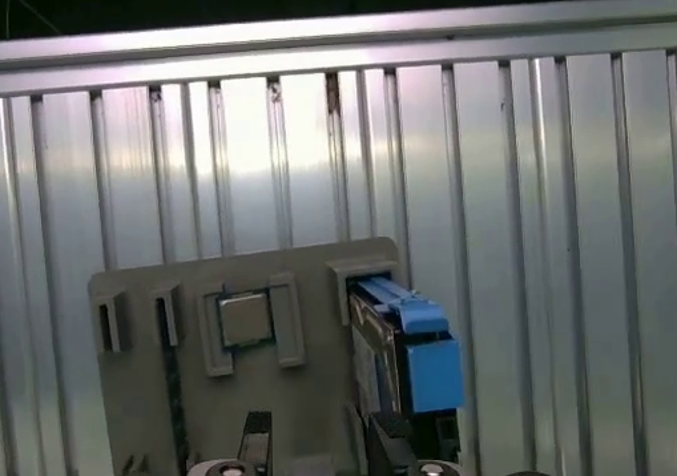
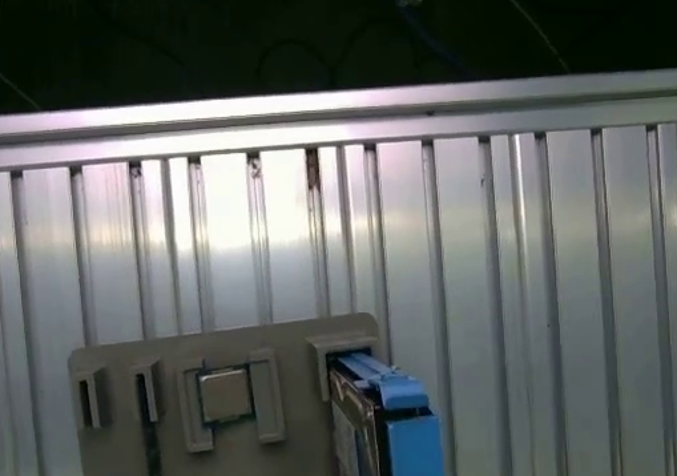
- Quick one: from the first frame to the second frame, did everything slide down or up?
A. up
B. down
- B
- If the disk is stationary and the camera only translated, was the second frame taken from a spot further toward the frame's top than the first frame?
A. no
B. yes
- B
